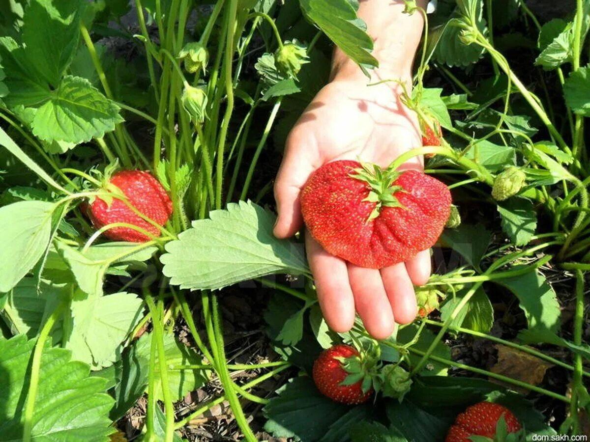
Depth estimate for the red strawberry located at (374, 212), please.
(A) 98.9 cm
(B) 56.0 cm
B
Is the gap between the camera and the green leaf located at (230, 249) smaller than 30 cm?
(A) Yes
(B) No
B
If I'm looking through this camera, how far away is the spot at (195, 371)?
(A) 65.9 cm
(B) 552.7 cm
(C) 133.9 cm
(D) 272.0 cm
A
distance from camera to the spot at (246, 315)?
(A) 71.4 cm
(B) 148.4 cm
A
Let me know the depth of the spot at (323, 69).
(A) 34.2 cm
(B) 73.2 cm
B
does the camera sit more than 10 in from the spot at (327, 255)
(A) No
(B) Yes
B
